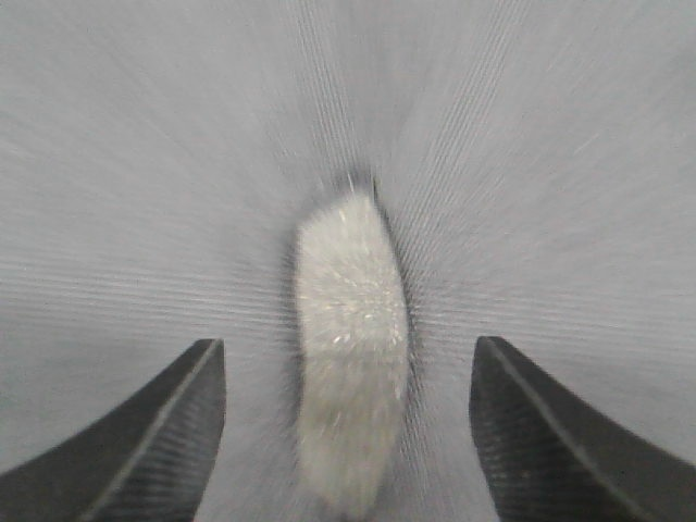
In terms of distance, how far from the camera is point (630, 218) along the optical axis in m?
0.186

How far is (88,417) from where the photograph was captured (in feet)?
0.649

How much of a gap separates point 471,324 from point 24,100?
0.587ft

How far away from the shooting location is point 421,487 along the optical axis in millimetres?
192

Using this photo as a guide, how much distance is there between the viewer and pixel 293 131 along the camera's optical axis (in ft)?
0.626

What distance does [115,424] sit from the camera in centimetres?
8.5

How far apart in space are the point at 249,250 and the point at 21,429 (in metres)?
0.108

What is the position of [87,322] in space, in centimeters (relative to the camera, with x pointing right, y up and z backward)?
(-9.4, -2.9, -19.7)

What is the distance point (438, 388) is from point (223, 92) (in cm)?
13.0

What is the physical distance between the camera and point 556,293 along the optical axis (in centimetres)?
18.8

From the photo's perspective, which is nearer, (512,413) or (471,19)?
(512,413)

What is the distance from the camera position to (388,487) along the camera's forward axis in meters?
0.192

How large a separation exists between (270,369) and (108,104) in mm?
111

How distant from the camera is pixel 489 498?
7.51 inches

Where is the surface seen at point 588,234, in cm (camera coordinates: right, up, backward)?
(8.4, 0.3, -18.7)

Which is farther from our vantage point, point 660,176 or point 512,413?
point 660,176

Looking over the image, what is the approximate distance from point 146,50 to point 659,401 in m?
0.218

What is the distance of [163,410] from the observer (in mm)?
88

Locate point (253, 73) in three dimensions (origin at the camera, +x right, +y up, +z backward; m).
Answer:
(-0.033, 0.060, -0.191)

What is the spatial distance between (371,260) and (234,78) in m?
0.081

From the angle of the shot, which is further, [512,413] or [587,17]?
[587,17]
